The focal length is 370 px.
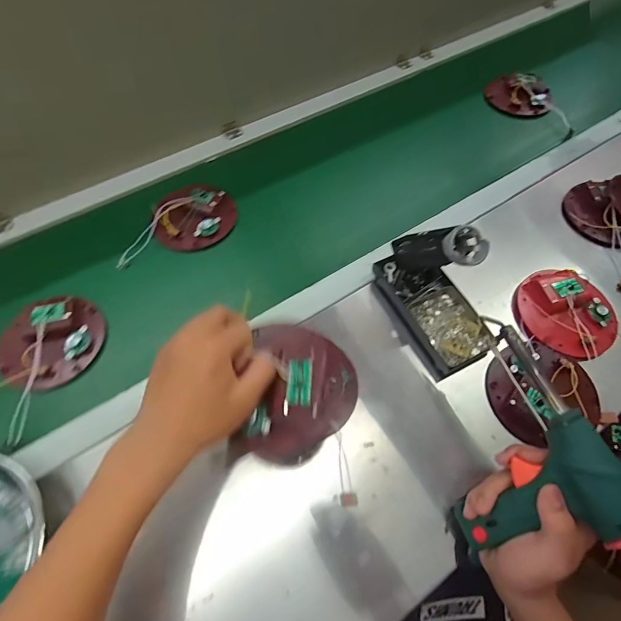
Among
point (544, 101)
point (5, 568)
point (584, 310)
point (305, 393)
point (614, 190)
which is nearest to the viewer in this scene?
point (305, 393)

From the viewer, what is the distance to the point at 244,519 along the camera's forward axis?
2.543 ft

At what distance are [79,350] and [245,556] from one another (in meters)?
0.565

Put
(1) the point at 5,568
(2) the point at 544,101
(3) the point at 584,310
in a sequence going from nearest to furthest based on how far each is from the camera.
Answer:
(1) the point at 5,568 → (3) the point at 584,310 → (2) the point at 544,101

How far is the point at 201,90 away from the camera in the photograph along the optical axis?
569 mm

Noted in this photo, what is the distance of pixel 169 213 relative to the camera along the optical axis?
0.523 metres

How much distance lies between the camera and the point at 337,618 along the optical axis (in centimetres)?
71.4

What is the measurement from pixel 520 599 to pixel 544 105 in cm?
77.0

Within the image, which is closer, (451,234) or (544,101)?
(451,234)

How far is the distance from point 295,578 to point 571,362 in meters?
0.665

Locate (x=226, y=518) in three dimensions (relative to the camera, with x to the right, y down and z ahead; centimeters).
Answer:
(-17.5, 43.4, 76.9)

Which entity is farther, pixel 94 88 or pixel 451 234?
pixel 94 88

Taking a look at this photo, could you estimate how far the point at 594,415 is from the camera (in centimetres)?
40.8

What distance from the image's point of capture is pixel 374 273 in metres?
0.489

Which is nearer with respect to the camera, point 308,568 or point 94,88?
point 94,88

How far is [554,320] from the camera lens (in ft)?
1.507

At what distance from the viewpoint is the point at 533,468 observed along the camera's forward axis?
0.317m

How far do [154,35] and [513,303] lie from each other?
62.4cm

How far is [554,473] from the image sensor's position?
0.297 meters

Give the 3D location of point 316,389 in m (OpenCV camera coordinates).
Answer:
(0.005, 0.067, 0.313)

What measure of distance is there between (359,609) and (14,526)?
63.8 centimetres

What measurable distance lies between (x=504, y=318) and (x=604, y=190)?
10.75 inches

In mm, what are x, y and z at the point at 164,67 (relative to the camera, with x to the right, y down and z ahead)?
(-217, -360, 553)
